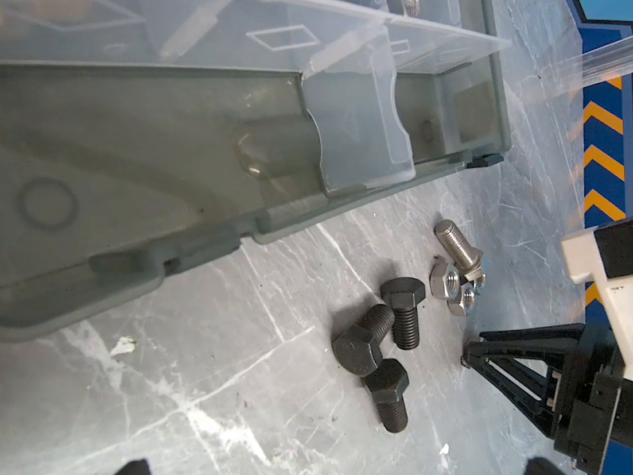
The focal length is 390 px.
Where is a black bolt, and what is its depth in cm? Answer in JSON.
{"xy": [404, 290], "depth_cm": 23.4}
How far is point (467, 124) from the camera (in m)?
0.291
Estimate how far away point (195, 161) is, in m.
0.156
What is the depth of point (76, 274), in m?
0.123
